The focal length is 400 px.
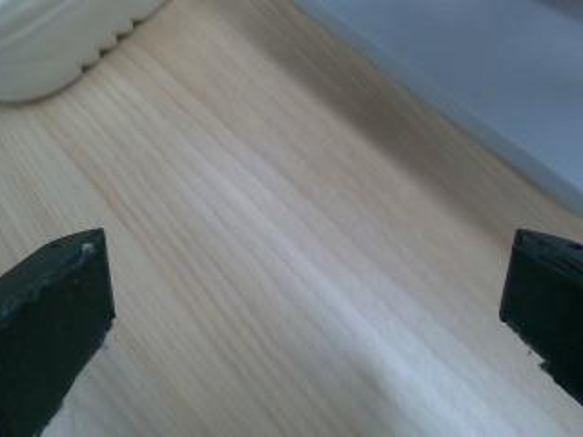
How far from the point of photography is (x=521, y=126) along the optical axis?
0.671 feet

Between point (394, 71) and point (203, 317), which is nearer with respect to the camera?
point (203, 317)

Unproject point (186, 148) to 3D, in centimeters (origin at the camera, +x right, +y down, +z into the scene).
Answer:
(-5.6, -3.7, 20.8)

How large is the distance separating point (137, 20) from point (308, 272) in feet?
0.671

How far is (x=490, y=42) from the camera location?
0.763 feet

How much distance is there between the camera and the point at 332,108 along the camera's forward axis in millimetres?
220

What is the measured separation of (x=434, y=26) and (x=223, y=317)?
20.7 cm

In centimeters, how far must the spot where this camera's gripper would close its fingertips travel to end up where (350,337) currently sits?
7.0

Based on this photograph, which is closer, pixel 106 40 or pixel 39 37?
pixel 39 37

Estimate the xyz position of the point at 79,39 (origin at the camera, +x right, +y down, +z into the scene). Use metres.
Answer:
(-0.123, -0.104, 0.221)

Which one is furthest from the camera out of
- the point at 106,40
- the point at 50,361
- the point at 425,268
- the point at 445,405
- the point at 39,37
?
the point at 106,40

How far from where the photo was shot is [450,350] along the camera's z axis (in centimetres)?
16.2

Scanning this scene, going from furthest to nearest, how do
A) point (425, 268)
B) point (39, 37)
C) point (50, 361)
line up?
point (39, 37)
point (425, 268)
point (50, 361)

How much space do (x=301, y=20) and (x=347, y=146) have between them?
0.336 ft

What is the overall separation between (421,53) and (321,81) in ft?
0.193

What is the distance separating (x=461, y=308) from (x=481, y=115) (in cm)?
10.2

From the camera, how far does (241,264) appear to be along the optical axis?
0.586 ft

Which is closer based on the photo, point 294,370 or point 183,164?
point 294,370

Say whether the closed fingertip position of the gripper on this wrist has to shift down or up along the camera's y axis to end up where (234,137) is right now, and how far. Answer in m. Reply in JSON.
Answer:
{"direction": "up", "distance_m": 0.050}

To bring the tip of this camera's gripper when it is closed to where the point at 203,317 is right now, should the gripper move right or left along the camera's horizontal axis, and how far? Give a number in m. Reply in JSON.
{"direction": "left", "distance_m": 0.041}

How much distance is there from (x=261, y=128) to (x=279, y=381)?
128 millimetres

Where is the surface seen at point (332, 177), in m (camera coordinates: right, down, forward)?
(0.020, -0.020, 0.200)

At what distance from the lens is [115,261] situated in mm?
179

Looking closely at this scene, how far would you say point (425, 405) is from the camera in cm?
15.3

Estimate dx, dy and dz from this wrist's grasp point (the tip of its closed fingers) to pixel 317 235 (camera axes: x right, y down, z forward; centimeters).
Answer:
(0.9, 0.2, 7.3)

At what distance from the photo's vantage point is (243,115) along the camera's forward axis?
0.715ft

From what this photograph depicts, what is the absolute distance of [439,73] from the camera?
0.222 meters
